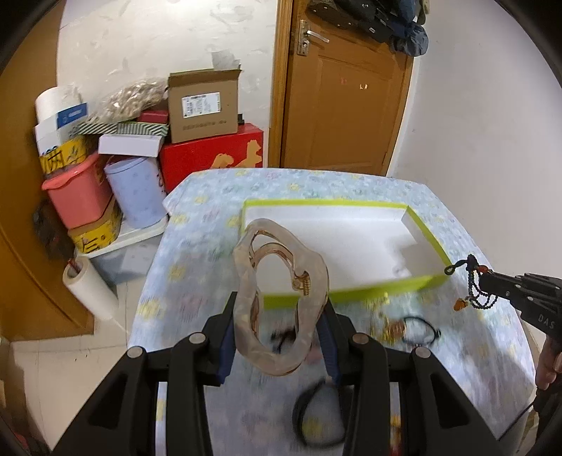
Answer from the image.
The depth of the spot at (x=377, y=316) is 21 centimetres.
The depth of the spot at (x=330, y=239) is 29 centimetres.
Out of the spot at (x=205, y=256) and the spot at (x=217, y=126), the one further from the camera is the spot at (x=217, y=126).
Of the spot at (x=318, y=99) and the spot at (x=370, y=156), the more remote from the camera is the spot at (x=370, y=156).
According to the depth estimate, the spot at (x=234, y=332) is 9 centimetres from the camera.
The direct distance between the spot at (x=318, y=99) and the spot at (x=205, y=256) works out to 94 centimetres.
